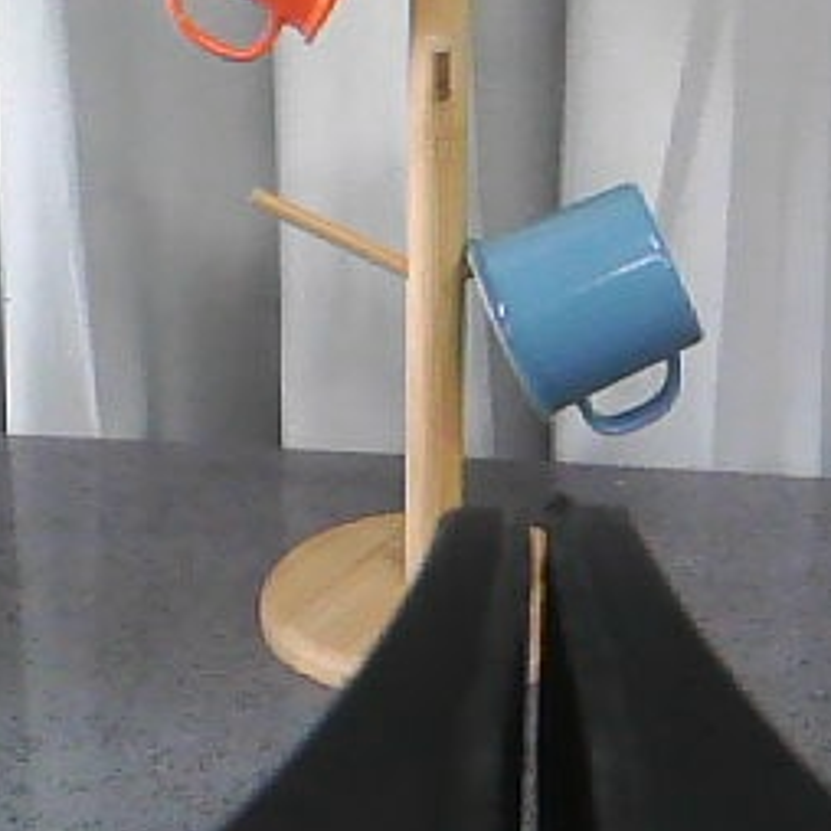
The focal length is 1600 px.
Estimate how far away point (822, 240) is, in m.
0.725
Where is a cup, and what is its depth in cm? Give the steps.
Position in the image: (587, 302)
Edge pixels: (509, 353), (683, 286)
Size in the image = √((683 − 509)² + (353 − 286)²) = 186 px
True size ≈ 6.6 cm
Distance = focal length × true size ÷ size in the image = 1600 × 6.6 ÷ 186 = 56.8 cm
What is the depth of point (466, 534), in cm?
10.8
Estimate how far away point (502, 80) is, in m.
0.740
